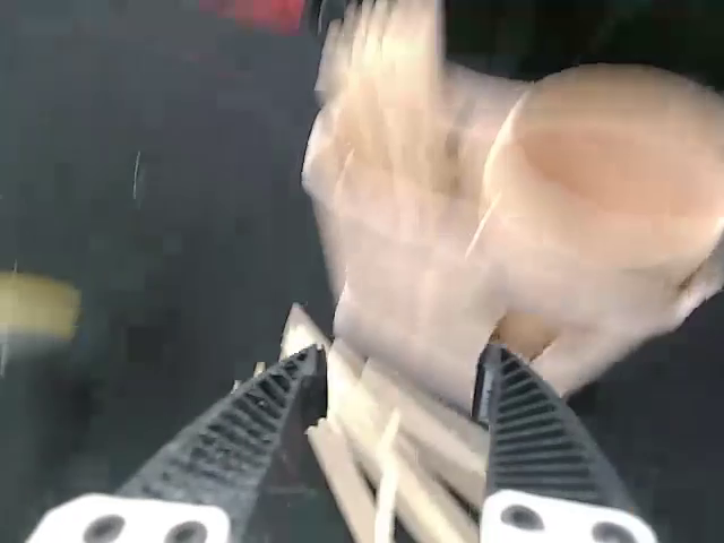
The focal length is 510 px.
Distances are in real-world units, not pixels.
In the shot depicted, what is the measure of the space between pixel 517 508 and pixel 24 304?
0.332 metres

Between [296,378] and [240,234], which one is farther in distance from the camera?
[240,234]

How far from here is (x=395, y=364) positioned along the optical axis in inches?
11.84

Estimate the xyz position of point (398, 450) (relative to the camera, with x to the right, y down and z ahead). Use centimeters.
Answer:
(2.4, 10.2, 28.1)

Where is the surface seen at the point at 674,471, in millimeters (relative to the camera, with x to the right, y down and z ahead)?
(172, 112, 278)

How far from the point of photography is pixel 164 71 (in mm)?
413

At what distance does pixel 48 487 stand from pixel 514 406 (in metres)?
0.276

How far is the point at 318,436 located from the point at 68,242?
208 millimetres

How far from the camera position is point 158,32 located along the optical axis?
434 mm

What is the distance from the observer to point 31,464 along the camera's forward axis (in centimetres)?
27.9

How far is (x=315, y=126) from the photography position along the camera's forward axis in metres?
0.387

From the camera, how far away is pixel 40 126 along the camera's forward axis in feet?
1.272

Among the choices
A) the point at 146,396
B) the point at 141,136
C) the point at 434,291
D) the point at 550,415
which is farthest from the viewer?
the point at 141,136

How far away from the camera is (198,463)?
86 mm

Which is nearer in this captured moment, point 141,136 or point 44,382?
point 44,382

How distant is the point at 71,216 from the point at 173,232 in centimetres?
7.1

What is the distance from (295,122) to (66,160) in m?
0.167

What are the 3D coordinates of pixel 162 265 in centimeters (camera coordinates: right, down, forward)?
(-12.5, 0.1, 33.2)

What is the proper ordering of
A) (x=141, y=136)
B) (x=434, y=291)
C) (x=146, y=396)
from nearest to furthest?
(x=434, y=291), (x=146, y=396), (x=141, y=136)

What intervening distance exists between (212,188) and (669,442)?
0.322m

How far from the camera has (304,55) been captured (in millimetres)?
423

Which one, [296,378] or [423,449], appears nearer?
[296,378]

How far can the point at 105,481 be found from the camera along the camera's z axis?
275 mm
